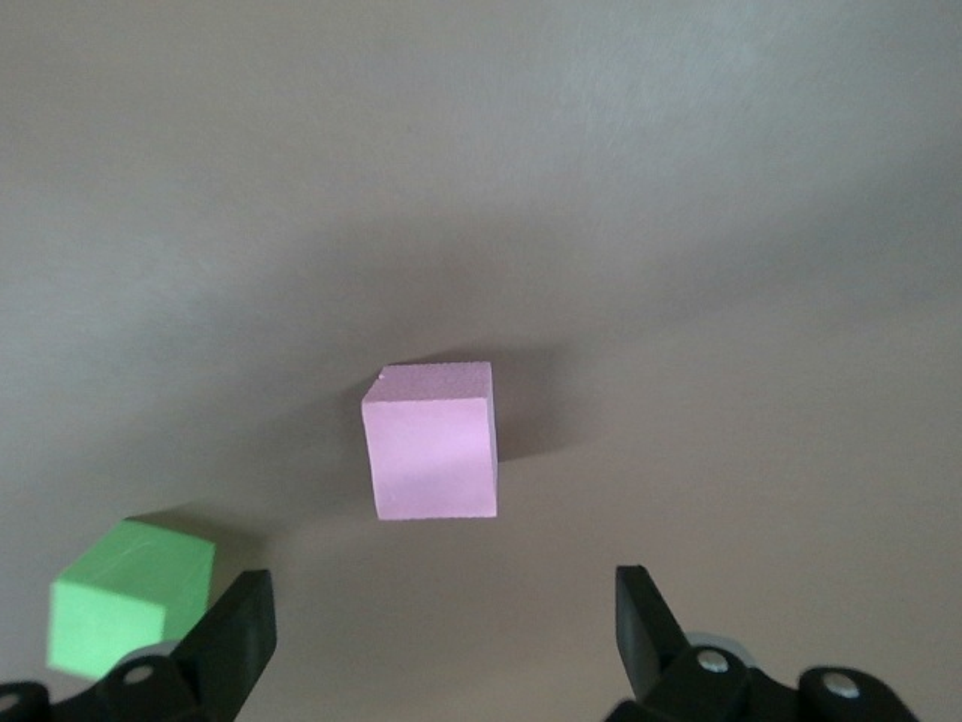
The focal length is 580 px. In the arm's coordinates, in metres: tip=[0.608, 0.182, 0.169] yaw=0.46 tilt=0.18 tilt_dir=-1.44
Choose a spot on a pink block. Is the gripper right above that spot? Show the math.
Pink block: pixel (429, 412)
Going straight down, the gripper lands at: (472, 425)
Offset right in the image ≈ -0.020 m
Offset up in the image ≈ 0.005 m
Image right, in the arm's axes = (cos(yaw), sin(yaw)) = (cos(0.46), sin(0.46)) = (0.896, 0.444)
Image up, in the arm's axes = (-sin(yaw), cos(yaw)) = (-0.444, 0.896)
Move = offset right × image right + offset up × image up = -0.020 × (0.896, 0.444) + 0.005 × (-0.444, 0.896) = (-0.020, -0.004) m
Target = tip + move = (0.608, 0.182) + (-0.020, -0.004) = (0.588, 0.178) m
Length of the move = √((-0.020)² + (-0.004)²) = 0.02040 m
Lined up (within 0.02 m)? 0.02040 ≥ 0.02, so no
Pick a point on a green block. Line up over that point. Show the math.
Green block: pixel (136, 593)
Going straight down, the gripper lands at: (472, 425)
Offset right in the image ≈ -0.185 m
Offset up in the image ≈ -0.103 m
Image right, in the arm's axes = (cos(yaw), sin(yaw)) = (cos(0.46), sin(0.46)) = (0.896, 0.444)
Image up, in the arm's axes = (-sin(yaw), cos(yaw)) = (-0.444, 0.896)
Move = offset right × image right + offset up × image up = -0.185 × (0.896, 0.444) + (-0.103) × (-0.444, 0.896) = (-0.120, -0.174) m
Target = tip + move = (0.608, 0.182) + (-0.120, -0.174) = (0.488, 0.008) m
Length of the move = √((-0.120)² + (-0.174)²) = 0.211 m
Lined up already (within 0.02 m)? 0.211 ≥ 0.02, so no
